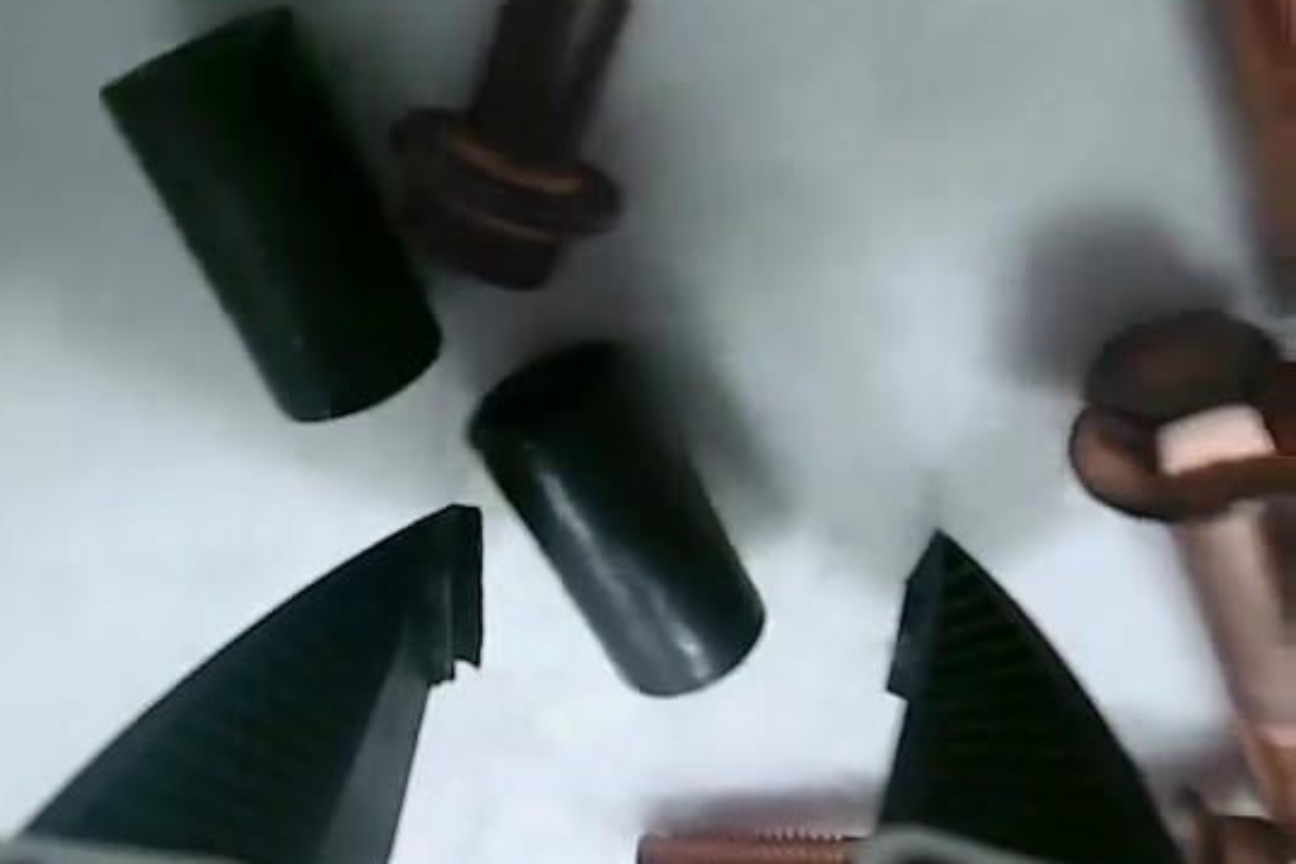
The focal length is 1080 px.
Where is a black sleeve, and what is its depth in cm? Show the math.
Pixel: (616, 512)
Opposite edges: (528, 361), (724, 674)
Apparent span = √((724 - 528)² + (674 - 361)²) = 369 px
Physical span ≈ 3.9 cm
Distance = focal length · physical span / apparent span = 1080 · 3.9 / 369 = 11.4 cm
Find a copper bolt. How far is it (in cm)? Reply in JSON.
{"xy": [539, 32], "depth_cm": 9.3}
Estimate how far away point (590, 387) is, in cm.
11.1
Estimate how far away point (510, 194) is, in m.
0.097
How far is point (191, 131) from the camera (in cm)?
9.5
